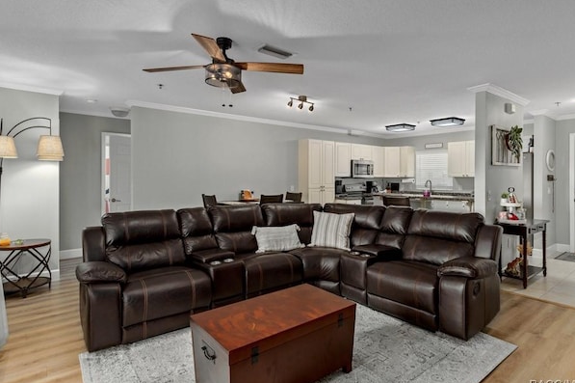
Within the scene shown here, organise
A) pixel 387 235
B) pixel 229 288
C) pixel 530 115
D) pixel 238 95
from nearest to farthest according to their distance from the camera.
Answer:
pixel 229 288, pixel 387 235, pixel 238 95, pixel 530 115

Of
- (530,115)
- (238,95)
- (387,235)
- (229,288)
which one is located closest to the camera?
(229,288)

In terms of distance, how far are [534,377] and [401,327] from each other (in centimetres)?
100

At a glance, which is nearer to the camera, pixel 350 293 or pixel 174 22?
pixel 174 22

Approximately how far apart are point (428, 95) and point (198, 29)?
11.2 feet

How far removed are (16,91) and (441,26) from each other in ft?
16.4

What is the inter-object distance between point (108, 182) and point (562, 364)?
266 inches

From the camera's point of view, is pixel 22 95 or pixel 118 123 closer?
pixel 22 95

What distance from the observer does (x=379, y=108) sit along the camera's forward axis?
221 inches

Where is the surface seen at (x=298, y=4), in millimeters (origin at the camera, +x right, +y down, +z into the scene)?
(74, -1277, 2261)

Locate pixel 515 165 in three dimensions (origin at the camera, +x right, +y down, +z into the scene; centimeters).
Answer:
(339, -39, 487)

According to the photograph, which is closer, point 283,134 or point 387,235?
point 387,235

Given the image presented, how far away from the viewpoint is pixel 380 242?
393 centimetres

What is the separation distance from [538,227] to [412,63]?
2909 millimetres

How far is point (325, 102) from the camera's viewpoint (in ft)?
17.2

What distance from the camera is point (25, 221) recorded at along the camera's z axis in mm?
4457

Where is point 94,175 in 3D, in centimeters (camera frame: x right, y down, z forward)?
(-354, -30, 615)

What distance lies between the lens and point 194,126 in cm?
585

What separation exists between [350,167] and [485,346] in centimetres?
549

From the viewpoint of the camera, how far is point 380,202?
873 cm

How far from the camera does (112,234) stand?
3.24m

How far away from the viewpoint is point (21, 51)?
3175 millimetres

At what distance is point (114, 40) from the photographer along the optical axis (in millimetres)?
2875
